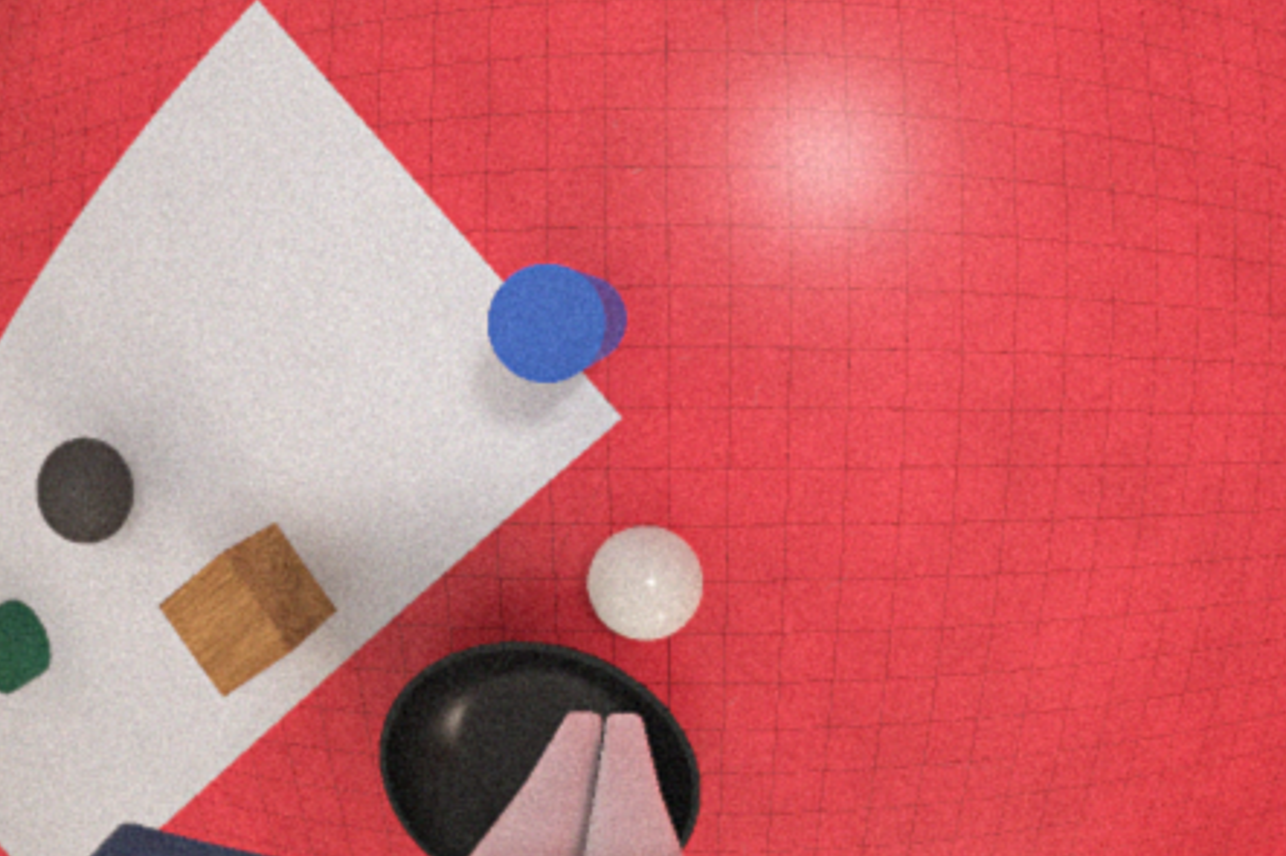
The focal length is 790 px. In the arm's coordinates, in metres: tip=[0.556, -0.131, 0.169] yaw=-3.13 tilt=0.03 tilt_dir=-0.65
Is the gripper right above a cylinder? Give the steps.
Cylinder: pixel (555, 323)
Where the gripper would land: (634, 569)
Error right in the picture ≈ -0.017 m
Error up in the picture ≈ 0.075 m
Picture right, in the arm's axes = (cos(yaw), sin(yaw)) = (cos(-3.13), sin(-3.13)) = (-1.000, -0.012)
Picture up, in the arm's axes = (-sin(yaw), cos(yaw)) = (0.012, -1.000)
Move = error right × picture right + error up × picture up = -0.017 × (-1.000, -0.012) + 0.075 × (0.012, -1.000) = (0.018, -0.075) m
New position = tip + move = (0.556, -0.131) + (0.018, -0.075) = (0.574, -0.206) m
Length of the move = √(0.018² + (-0.075)²) = 0.077 m
Lined up (within 0.02 m)? 0.077 ≥ 0.02, so no
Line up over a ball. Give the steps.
Ball: pixel (645, 581)
Where the gripper would land: (634, 569)
Error right in the picture ≈ 0.004 m
Error up in the picture ≈ -0.003 m
Picture right, in the arm's axes = (cos(yaw), sin(yaw)) = (cos(-3.13), sin(-3.13)) = (-1.000, -0.012)
Picture up, in the arm's axes = (-sin(yaw), cos(yaw)) = (0.012, -1.000)
Move = error right × picture right + error up × picture up = 0.004 × (-1.000, -0.012) + (-0.003) × (0.012, -1.000) = (-0.004, 0.003) m
New position = tip + move = (0.556, -0.131) + (-0.004, 0.003) = (0.552, -0.128) m
Length of the move = √((-0.004)² + 0.003²) = 0.005 m
Lined up before the move (within 0.02 m)? 0.005 < 0.02, so yes
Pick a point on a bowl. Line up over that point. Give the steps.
Bowl: pixel (500, 732)
Where the gripper would land: (634, 569)
Error right in the picture ≈ -0.052 m
Error up in the picture ≈ -0.079 m
Picture right, in the arm's axes = (cos(yaw), sin(yaw)) = (cos(-3.13), sin(-3.13)) = (-1.000, -0.012)
Picture up, in the arm's axes = (-sin(yaw), cos(yaw)) = (0.012, -1.000)
Move = error right × picture right + error up × picture up = -0.052 × (-1.000, -0.012) + (-0.079) × (0.012, -1.000) = (0.051, 0.080) m
New position = tip + move = (0.556, -0.131) + (0.051, 0.080) = (0.607, -0.051) m
Length of the move = √(0.051² + 0.080²) = 0.095 m
Lined up before the move (within 0.02 m)? 0.095 ≥ 0.02, so no
